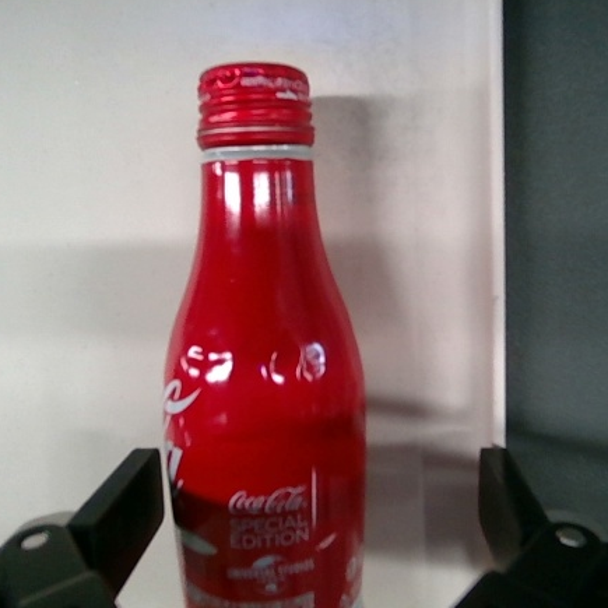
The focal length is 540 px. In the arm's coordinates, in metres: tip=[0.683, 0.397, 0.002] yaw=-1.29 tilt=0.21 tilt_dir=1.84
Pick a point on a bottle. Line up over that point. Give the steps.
Bottle: at (262, 400)
Where the gripper would land: (315, 458)
Offset right in the picture ≈ -0.003 m
Offset up in the picture ≈ 0.029 m
Picture right, in the arm's axes = (cos(yaw), sin(yaw)) = (cos(-1.29), sin(-1.29)) = (0.277, -0.961)
Picture up, in the arm's axes = (-sin(yaw), cos(yaw)) = (0.961, 0.277)
Move = offset right * picture right + offset up * picture up = -0.003 * (0.277, -0.961) + 0.029 * (0.961, 0.277) = (0.027, 0.011) m
New position = tip + move = (0.683, 0.397) + (0.027, 0.011) = (0.710, 0.408) m
Distance to move = sqrt(0.027^2 + 0.011^2) = 0.029 m
Lined up already (within 0.02 m)? 0.029 >= 0.02, so no
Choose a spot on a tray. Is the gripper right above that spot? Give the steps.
Tray: at (37, 147)
Where the gripper would land: (315, 458)
Offset right in the picture ≈ -0.106 m
Offset up in the picture ≈ 0.095 m
Picture right, in the arm's axes = (cos(yaw), sin(yaw)) = (cos(-1.29), sin(-1.29)) = (0.277, -0.961)
Picture up, in the arm's axes = (-sin(yaw), cos(yaw)) = (0.961, 0.277)
Move = offset right * picture right + offset up * picture up = -0.106 * (0.277, -0.961) + 0.095 * (0.961, 0.277) = (0.062, 0.128) m
New position = tip + move = (0.683, 0.397) + (0.062, 0.128) = (0.745, 0.525) m
Distance to move = sqrt(0.062^2 + 0.128^2) = 0.142 m
Lined up (within 0.02 m)? 0.142 >= 0.02, so no
